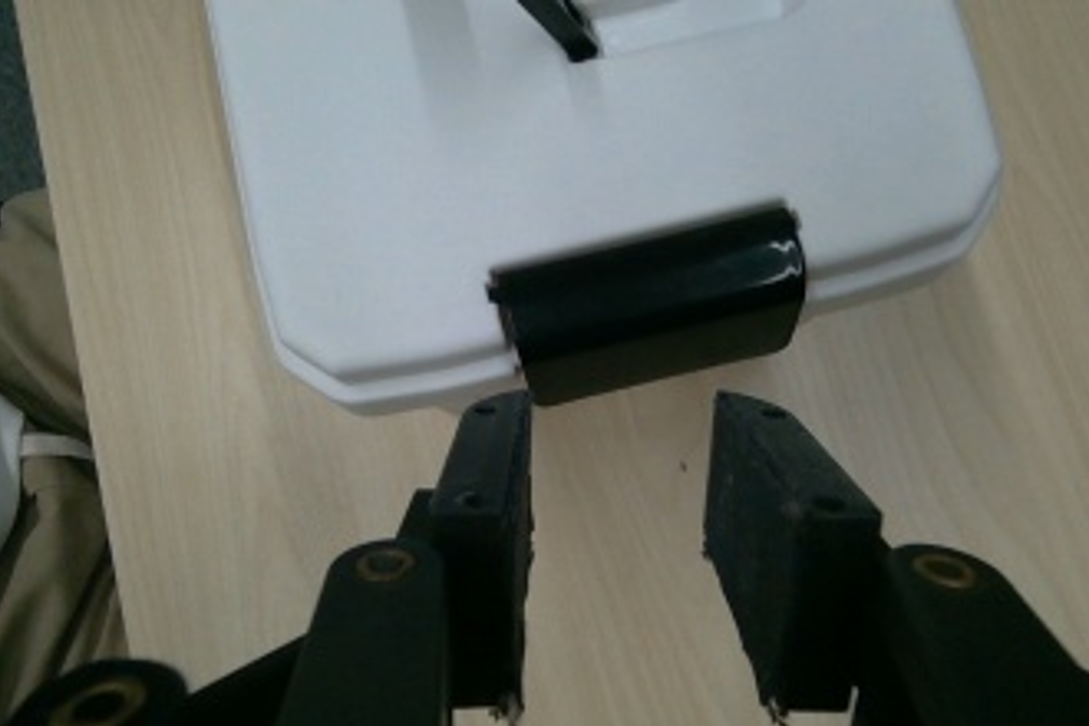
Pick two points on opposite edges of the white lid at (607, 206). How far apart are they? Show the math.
True size ≈ 17.6 cm
Opposite edges: (245, 206), (991, 206)
Size in the image = 991 − 245 = 746 px
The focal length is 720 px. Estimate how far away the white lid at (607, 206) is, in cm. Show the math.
Depth = focal length × true size / size in the image = 720 × 17.6 / 746 = 17.0 cm
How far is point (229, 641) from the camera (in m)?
0.297
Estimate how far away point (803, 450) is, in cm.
8.5
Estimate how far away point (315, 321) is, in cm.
16.4
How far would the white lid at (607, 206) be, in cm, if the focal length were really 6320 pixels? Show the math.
Depth = focal length × true size / size in the image = 6320 × 17.6 / 746 = 149.1 cm
